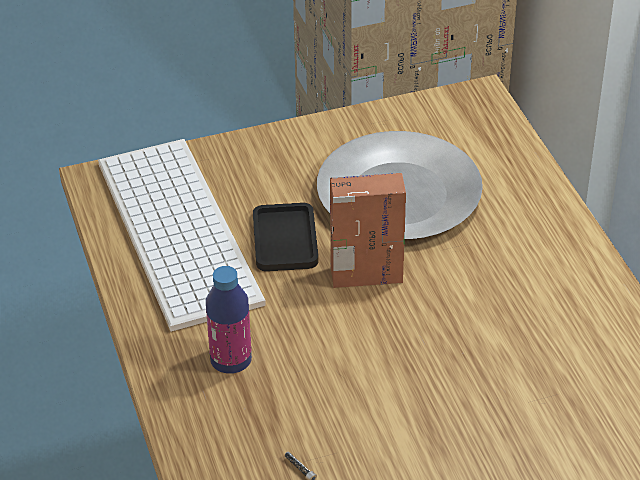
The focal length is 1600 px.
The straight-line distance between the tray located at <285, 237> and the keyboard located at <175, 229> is 0.15 m.
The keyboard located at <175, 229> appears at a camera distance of 2.19 m.
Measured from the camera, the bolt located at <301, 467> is 1.90 m away.
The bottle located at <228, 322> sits 1.96 m from the camera.
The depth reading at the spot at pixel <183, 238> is 2.19 m.
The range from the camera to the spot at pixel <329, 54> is 3.43 m.
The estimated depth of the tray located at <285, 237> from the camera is 2.20 m.
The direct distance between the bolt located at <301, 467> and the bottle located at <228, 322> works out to 0.20 m.
